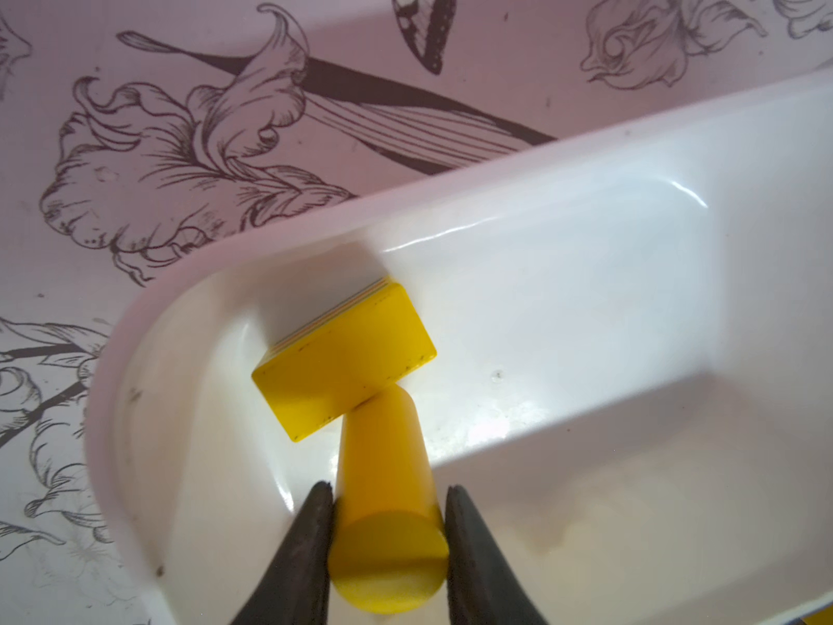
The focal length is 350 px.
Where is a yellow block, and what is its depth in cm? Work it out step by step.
Location: (367, 341)
Edge pixels: (268, 404), (416, 313)
Size in pixels = √((416 − 268)² + (404 − 313)²) = 174 px
Physical size ≈ 5.7 cm
Depth = focal length × physical size ÷ size in pixels = 350 × 5.7 ÷ 174 = 11.5 cm
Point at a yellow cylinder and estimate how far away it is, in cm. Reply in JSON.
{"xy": [388, 558], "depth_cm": 7.8}
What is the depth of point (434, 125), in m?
0.137
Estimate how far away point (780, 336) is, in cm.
14.4
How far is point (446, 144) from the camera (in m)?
0.139
